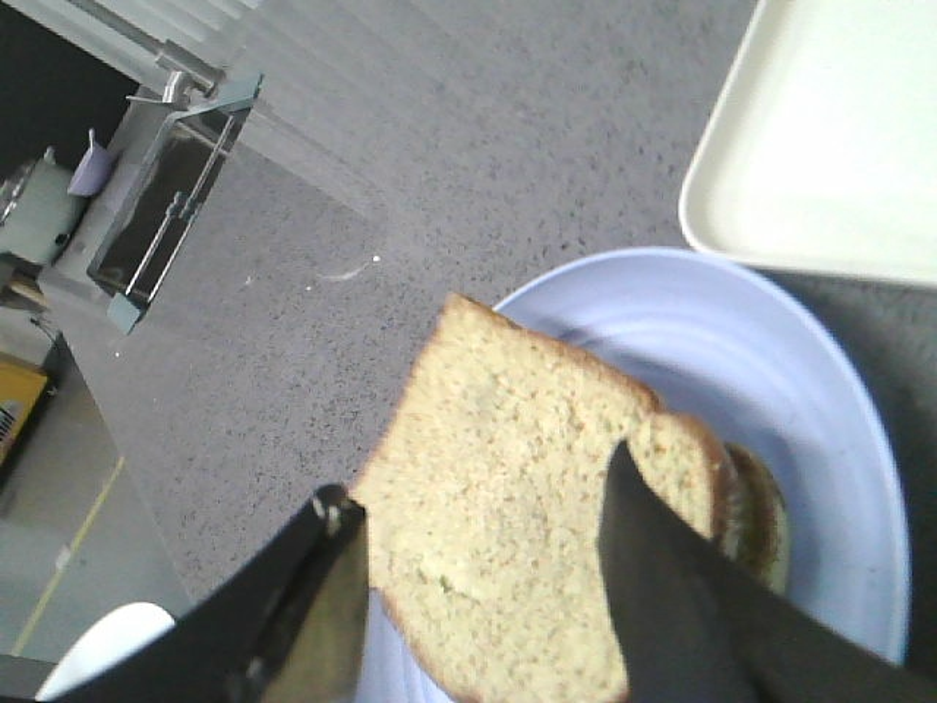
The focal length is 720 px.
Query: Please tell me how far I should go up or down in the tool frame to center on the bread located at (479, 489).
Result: 0.058 m down
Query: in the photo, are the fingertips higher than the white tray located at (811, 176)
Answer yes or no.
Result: No
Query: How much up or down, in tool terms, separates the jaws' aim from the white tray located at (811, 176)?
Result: 0.033 m up
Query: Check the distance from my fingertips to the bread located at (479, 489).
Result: About 0.118 m
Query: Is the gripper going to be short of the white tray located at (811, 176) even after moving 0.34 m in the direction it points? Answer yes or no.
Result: No
